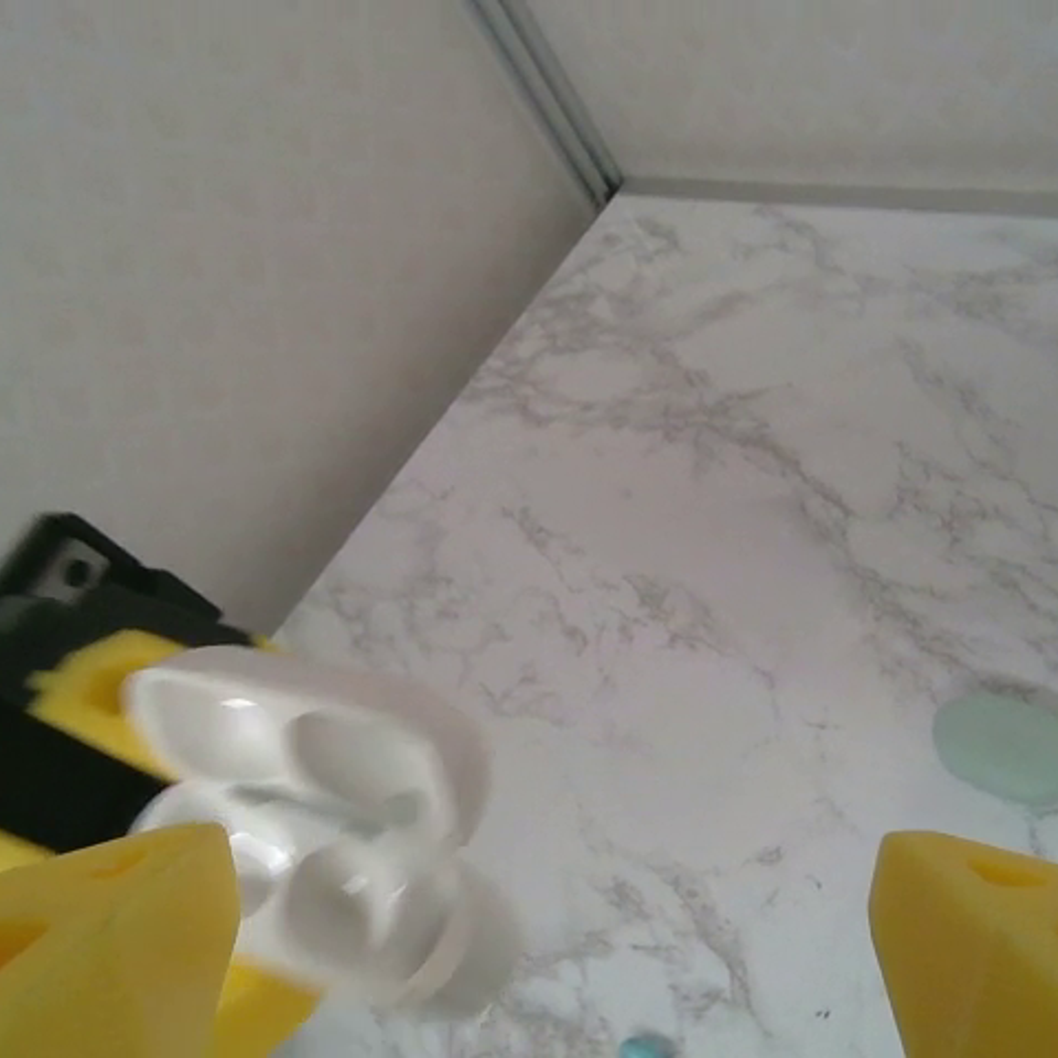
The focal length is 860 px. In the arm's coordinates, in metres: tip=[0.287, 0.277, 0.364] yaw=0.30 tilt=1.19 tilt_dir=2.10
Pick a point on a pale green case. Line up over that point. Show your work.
Pale green case: at (1008, 746)
Where the gripper would land: below the image
Offset right in the image ≈ 0.043 m
Offset up in the image ≈ 0.138 m
Image right, in the arm's axes = (cos(yaw), sin(yaw)) = (cos(0.30), sin(0.30)) = (0.955, 0.296)
Image up, in the arm's axes = (-sin(yaw), cos(yaw)) = (-0.296, 0.955)
Move = offset right × image right + offset up × image up = 0.043 × (0.955, 0.296) + 0.138 × (-0.296, 0.955) = (0.000, 0.145) m
Target = tip + move = (0.287, 0.277) + (0.000, 0.145) = (0.287, 0.422) m
Distance to move = √(0.000² + 0.145²) = 0.145 m
Lined up to begin with (within 0.02 m)? 0.145 ≥ 0.02, so no
